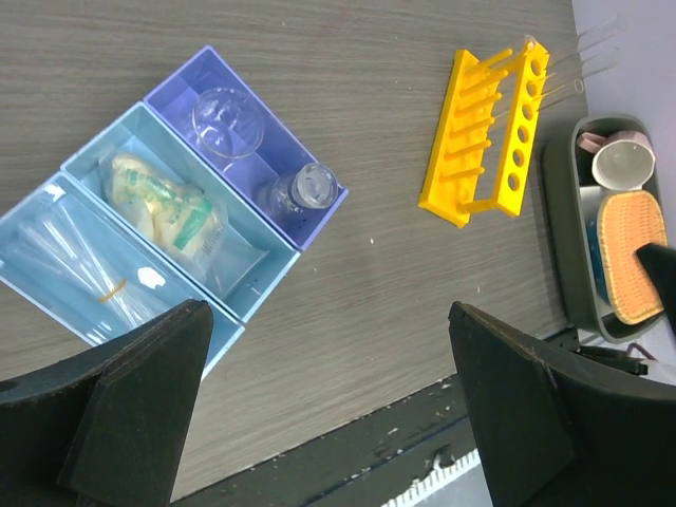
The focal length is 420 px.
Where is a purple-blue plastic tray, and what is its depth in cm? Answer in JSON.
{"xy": [280, 153], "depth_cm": 38.5}
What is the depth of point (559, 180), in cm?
61.6
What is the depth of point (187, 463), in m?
0.367
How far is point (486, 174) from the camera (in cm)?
58.8
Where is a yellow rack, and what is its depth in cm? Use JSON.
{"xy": [461, 142], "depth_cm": 54.1}
